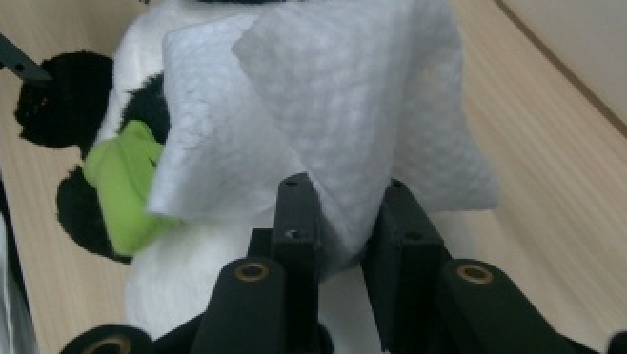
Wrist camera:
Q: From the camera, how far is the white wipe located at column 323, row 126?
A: Estimated at 8.5 centimetres.
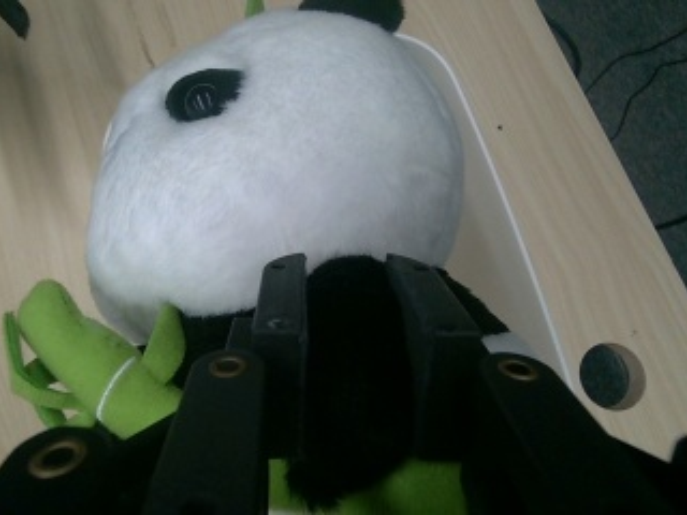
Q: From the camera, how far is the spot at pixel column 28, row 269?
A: Estimated at 34.4 centimetres.
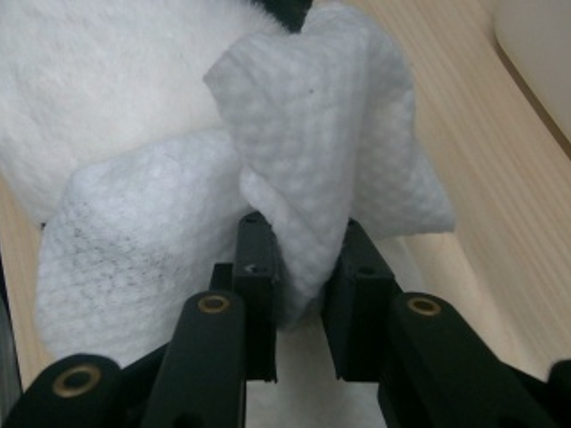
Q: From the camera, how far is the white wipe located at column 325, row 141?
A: Estimated at 7.7 centimetres.
